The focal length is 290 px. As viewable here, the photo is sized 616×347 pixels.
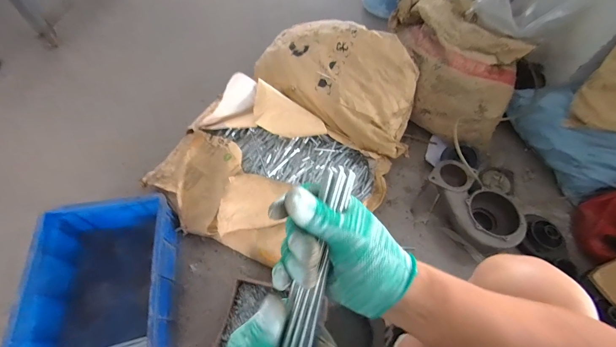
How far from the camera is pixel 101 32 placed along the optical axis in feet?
4.07

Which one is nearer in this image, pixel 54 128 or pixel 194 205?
pixel 194 205

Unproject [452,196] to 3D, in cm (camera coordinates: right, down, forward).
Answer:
(40.9, 6.6, 81.2)

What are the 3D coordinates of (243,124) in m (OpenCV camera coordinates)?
(-0.191, -0.146, 0.854)

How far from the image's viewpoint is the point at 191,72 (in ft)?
4.22

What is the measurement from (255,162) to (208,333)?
1.567 feet

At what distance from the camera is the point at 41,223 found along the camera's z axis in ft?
2.25

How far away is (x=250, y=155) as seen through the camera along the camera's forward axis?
89.8 centimetres

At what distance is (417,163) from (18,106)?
57.56 inches

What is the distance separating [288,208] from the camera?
226mm

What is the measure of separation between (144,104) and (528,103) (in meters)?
1.42

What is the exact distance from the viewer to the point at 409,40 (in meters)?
0.93

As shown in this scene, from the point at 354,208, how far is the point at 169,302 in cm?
68.8

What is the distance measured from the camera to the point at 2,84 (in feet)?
3.50

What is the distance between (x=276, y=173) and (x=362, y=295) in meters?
0.66

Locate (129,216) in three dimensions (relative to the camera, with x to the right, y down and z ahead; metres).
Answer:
(-0.505, 0.122, 0.814)

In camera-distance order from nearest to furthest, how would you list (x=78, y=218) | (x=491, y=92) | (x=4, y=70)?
(x=78, y=218) < (x=491, y=92) < (x=4, y=70)

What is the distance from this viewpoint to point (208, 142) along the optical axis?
879 millimetres

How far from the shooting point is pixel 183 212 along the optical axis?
80.4cm

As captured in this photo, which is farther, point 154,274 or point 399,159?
point 399,159

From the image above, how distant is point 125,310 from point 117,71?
96.7 centimetres

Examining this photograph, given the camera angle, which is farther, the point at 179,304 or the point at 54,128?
the point at 54,128

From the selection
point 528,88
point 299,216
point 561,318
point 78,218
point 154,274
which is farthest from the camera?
point 528,88
